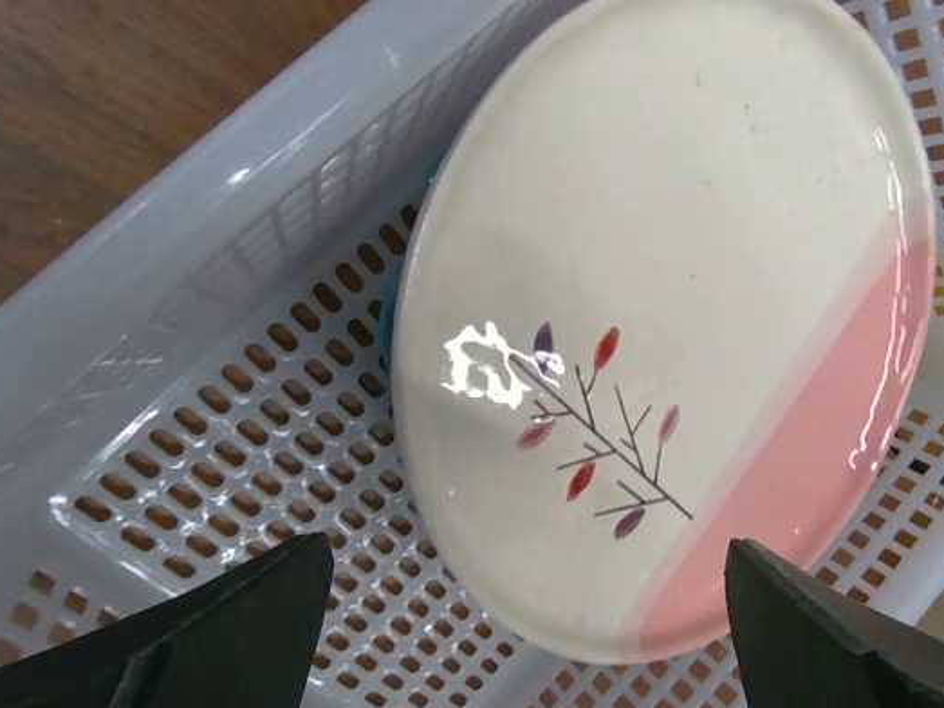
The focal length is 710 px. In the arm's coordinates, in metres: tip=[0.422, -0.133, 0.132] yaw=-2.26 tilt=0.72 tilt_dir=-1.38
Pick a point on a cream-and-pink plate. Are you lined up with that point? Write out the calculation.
Cream-and-pink plate: at (663, 315)
Going straight down, the gripper lands at: (449, 487)
Offset right in the picture ≈ 0.069 m
Offset up in the picture ≈ 0.040 m
Picture right, in the arm's axes = (cos(yaw), sin(yaw)) = (cos(-2.26), sin(-2.26)) = (-0.636, -0.772)
Picture up, in the arm's axes = (-sin(yaw), cos(yaw)) = (0.772, -0.636)
Move = offset right * picture right + offset up * picture up = 0.069 * (-0.636, -0.772) + 0.040 * (0.772, -0.636) = (-0.013, -0.079) m
New position = tip + move = (0.422, -0.133) + (-0.013, -0.079) = (0.409, -0.212) m
Length of the move = sqrt((-0.013)^2 + (-0.079)^2) = 0.080 m
Lined up (within 0.02 m)? 0.080 >= 0.02, so no
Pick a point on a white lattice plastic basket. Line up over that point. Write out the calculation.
White lattice plastic basket: at (181, 392)
Going straight down, the gripper lands at: (449, 487)
Offset right in the picture ≈ -0.057 m
Offset up in the picture ≈ 0.016 m
Picture right, in the arm's axes = (cos(yaw), sin(yaw)) = (cos(-2.26), sin(-2.26)) = (-0.636, -0.772)
Picture up, in the arm's axes = (-sin(yaw), cos(yaw)) = (0.772, -0.636)
Move = offset right * picture right + offset up * picture up = -0.057 * (-0.636, -0.772) + 0.016 * (0.772, -0.636) = (0.049, 0.034) m
New position = tip + move = (0.422, -0.133) + (0.049, 0.034) = (0.471, -0.099) m
Length of the move = sqrt(0.049^2 + 0.034^2) = 0.060 m
Already lined up (within 0.02 m)? 0.060 >= 0.02, so no
